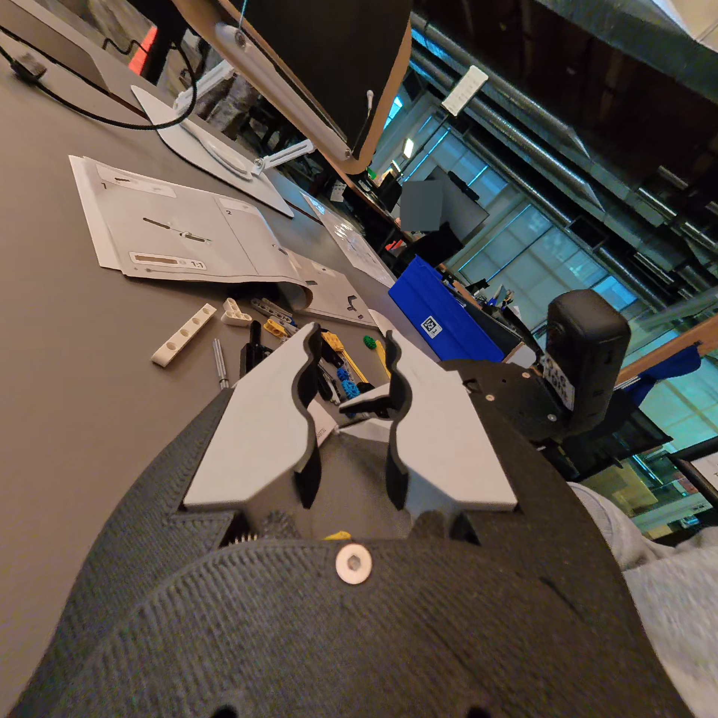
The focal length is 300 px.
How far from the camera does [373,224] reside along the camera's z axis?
112.07 inches

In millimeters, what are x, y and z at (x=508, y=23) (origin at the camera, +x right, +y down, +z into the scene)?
(1865, -4189, 3760)

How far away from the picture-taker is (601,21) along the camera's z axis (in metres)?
2.145

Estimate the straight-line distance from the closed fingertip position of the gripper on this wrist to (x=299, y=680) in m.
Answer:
0.127

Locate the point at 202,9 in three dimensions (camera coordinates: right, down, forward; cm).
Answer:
(-15.0, -33.4, 28.8)

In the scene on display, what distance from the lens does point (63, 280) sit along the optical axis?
0.162 meters

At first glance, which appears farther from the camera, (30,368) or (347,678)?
(30,368)

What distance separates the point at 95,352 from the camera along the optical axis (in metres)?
0.149

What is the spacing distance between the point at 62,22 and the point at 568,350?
69.1 cm

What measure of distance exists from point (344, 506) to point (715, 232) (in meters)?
5.170

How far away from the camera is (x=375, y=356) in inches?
15.80

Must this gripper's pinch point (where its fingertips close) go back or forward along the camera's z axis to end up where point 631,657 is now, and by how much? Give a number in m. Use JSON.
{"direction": "back", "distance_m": 0.109}

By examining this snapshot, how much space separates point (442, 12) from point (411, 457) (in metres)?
7.047

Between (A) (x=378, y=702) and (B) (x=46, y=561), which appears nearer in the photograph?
(A) (x=378, y=702)

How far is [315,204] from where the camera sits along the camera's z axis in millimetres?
771

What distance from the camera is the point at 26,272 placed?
151 millimetres

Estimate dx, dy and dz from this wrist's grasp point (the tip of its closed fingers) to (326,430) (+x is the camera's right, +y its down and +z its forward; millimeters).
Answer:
(-24, 68, 72)

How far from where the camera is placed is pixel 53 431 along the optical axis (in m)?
0.119

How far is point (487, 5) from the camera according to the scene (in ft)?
12.445

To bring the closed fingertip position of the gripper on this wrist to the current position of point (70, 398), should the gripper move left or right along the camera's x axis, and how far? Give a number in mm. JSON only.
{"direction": "left", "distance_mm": 124}

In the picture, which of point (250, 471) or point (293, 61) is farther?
point (293, 61)

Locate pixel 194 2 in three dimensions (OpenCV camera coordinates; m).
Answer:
(-0.154, -0.334, 0.282)

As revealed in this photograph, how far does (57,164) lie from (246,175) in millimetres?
318

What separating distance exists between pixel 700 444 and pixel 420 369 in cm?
88.9

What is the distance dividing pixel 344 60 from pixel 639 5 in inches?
115.50

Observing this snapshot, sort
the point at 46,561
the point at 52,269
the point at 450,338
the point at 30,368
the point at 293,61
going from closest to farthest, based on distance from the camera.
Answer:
the point at 46,561 → the point at 30,368 → the point at 52,269 → the point at 293,61 → the point at 450,338

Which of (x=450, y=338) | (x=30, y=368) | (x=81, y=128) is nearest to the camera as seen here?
(x=30, y=368)
